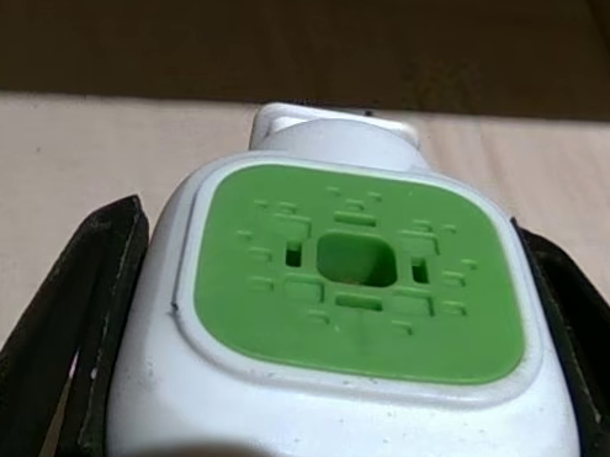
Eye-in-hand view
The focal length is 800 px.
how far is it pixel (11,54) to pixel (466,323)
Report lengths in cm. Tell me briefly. Around 19.3 cm, point to point.
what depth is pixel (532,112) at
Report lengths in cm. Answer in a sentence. It's roughly 30.1 cm from the lens.
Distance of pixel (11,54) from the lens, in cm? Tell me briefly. Around 23.5 cm.
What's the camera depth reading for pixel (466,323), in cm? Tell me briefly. 8.7 cm, roughly.
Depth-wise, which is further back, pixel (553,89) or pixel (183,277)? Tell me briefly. Pixel (553,89).
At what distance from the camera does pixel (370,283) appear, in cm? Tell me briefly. Roughly 9.7 cm from the viewpoint.
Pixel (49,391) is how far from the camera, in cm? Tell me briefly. 8.5 cm.
